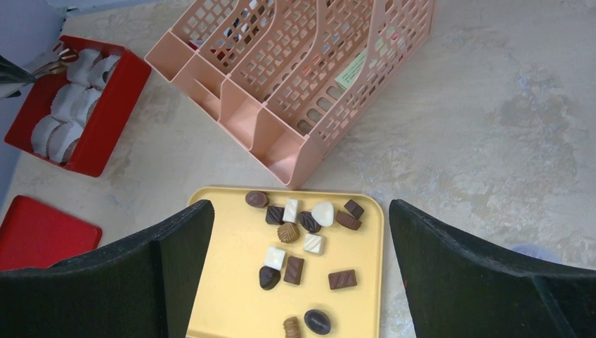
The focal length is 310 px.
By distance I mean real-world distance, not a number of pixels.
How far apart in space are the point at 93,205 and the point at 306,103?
43.9cm

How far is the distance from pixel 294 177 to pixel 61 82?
0.595m

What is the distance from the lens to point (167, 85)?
1.926 ft

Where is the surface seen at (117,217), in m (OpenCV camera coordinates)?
(-0.333, 0.077, 0.540)

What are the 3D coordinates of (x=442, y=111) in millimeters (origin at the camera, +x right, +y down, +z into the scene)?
(195, -88, 427)

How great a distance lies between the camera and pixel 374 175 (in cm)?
43.1

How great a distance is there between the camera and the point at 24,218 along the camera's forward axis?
599 mm

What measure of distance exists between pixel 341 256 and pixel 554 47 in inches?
15.84

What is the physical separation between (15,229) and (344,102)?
2.261 ft

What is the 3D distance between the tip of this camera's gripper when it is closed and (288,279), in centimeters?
29.1

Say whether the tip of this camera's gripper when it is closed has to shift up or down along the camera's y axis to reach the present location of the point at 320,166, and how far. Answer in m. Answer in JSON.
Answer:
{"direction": "up", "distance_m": 0.027}

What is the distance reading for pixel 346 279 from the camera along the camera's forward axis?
39.2 cm

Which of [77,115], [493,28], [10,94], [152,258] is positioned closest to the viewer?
[152,258]

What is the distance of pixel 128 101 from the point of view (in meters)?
0.584

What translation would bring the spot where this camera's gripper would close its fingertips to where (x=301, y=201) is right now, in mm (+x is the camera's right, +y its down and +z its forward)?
(-1, 25, 296)

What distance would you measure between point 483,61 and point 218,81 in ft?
1.314

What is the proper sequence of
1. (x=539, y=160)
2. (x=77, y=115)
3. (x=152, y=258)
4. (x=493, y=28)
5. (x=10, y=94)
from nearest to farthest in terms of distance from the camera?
(x=152, y=258)
(x=539, y=160)
(x=493, y=28)
(x=10, y=94)
(x=77, y=115)

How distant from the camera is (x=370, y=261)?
15.78 inches

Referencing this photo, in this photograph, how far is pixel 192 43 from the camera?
50.7cm

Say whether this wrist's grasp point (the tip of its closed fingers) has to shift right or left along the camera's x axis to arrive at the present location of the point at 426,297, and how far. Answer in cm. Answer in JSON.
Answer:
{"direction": "right", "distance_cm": 4.4}

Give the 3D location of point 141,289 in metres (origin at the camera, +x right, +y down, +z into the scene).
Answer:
(-0.045, 0.032, 0.083)

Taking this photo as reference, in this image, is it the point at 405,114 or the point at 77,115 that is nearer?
the point at 405,114

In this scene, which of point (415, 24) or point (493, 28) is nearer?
point (415, 24)

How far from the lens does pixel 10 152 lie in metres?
0.686

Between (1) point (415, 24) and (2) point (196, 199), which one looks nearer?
(1) point (415, 24)

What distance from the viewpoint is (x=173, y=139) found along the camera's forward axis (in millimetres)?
550

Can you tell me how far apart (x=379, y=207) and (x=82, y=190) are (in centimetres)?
55.4
